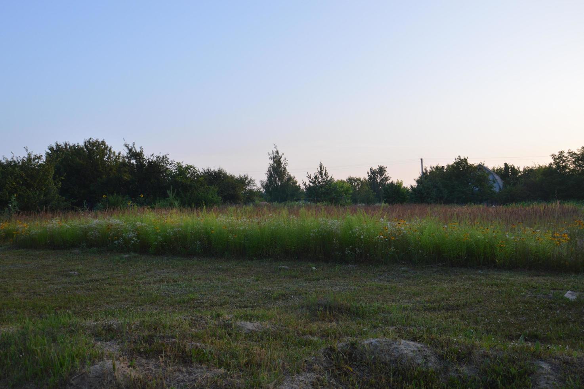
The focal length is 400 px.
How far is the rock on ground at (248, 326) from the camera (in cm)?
376.4
